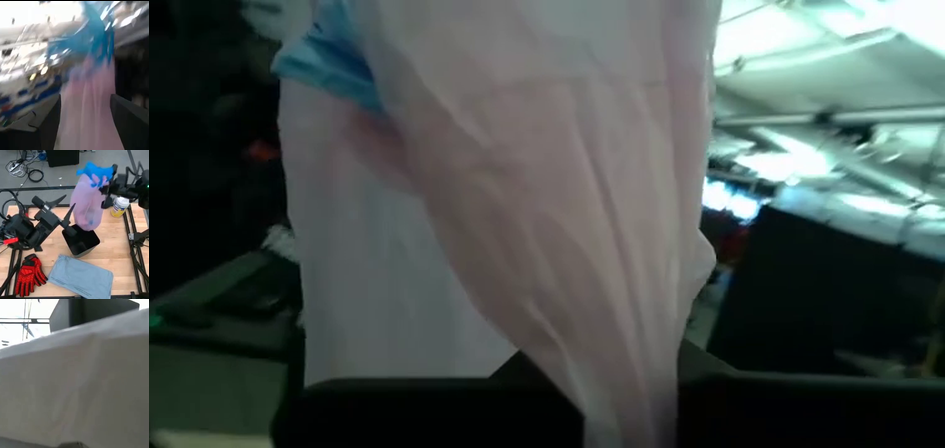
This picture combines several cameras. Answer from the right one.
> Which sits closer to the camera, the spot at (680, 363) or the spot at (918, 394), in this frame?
spot at (918, 394)
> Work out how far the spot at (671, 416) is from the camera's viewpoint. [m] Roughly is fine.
0.05
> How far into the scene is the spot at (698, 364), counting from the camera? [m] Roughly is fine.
0.06
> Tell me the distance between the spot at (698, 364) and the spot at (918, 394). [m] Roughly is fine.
0.03
